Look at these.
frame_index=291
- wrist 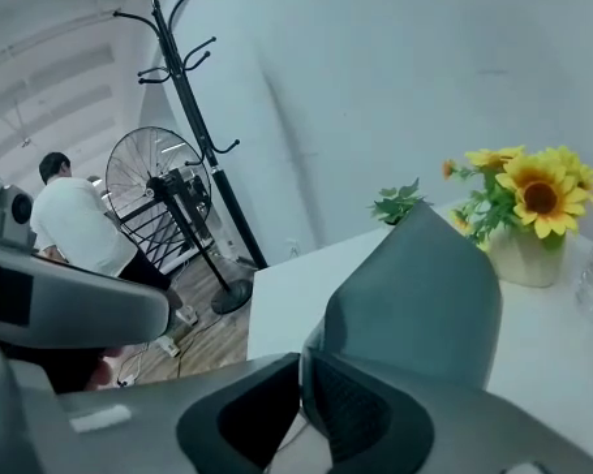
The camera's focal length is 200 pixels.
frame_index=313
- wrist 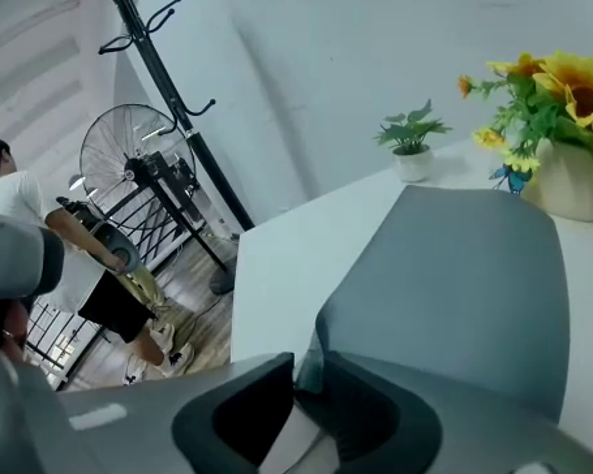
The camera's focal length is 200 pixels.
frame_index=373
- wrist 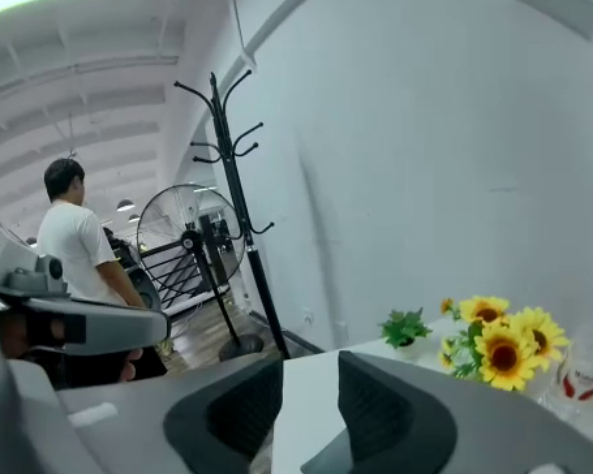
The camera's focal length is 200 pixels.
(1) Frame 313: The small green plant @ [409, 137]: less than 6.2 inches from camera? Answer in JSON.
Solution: {"answer": false}
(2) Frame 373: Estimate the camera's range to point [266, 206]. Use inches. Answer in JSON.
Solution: {"answer_in": 51.6}
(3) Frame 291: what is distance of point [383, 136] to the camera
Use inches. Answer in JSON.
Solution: {"answer_in": 23.2}
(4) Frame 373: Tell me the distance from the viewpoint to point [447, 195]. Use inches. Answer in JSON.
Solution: {"answer_in": 20.7}
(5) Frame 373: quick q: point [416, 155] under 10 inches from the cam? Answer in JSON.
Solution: {"answer": false}
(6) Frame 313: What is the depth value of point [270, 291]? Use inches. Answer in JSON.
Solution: {"answer_in": 7.8}
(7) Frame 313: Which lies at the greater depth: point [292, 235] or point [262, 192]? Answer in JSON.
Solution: {"answer": "point [262, 192]"}
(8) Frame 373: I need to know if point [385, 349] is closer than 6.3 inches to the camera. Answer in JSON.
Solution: {"answer": false}
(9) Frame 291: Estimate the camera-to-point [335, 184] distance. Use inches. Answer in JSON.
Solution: {"answer_in": 32.4}
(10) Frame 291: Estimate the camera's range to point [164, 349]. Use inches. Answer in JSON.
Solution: {"answer_in": 52.0}
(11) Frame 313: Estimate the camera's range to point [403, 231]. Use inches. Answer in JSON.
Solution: {"answer_in": 6.5}
